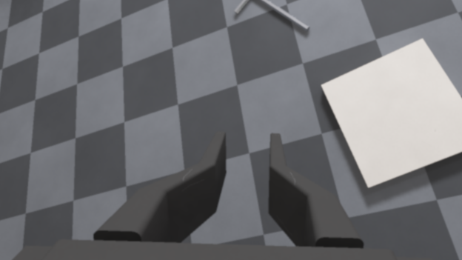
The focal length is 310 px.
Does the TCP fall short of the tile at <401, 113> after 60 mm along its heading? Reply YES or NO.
NO
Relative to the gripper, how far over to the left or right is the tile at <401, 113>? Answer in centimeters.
9 cm to the right
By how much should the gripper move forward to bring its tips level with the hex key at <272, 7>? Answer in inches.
5 in
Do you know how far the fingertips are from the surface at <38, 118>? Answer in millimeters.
266 mm
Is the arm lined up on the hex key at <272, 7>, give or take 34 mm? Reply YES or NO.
NO
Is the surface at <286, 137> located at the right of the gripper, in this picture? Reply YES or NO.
YES
